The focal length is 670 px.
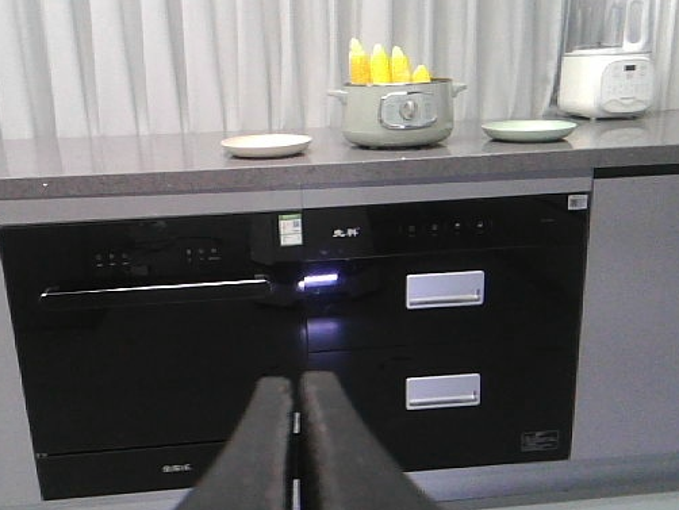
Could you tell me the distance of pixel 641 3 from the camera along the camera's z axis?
1.753 metres

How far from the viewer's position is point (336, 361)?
1426 millimetres

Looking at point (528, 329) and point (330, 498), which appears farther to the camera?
point (528, 329)

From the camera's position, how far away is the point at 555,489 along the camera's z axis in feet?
5.275

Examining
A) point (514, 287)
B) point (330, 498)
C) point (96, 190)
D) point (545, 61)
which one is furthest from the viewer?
point (545, 61)

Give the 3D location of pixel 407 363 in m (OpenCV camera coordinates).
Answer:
(0.145, 0.232, 1.453)

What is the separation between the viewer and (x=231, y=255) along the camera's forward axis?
132.2 centimetres

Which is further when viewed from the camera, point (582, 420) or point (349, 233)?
point (582, 420)

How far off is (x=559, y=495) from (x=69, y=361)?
113.8cm

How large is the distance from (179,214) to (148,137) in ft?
1.955

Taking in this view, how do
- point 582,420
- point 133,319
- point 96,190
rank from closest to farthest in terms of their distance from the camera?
point 96,190
point 133,319
point 582,420

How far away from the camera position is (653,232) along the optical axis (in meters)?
1.431

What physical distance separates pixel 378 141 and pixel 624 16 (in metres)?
0.833

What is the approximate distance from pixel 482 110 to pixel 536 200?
2.150 feet

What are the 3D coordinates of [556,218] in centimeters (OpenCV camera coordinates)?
(43.6, -7.4, 139.8)

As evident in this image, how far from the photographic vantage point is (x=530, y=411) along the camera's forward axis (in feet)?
5.025

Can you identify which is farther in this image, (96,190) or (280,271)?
(280,271)

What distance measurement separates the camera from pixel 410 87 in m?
1.364

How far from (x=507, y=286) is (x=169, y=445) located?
2.587 feet

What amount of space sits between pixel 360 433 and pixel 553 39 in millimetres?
1996

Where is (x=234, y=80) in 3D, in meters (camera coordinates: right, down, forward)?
(-0.290, -0.483, 1.844)

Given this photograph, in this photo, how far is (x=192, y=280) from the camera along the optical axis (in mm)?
1324

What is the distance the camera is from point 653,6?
1.771 metres
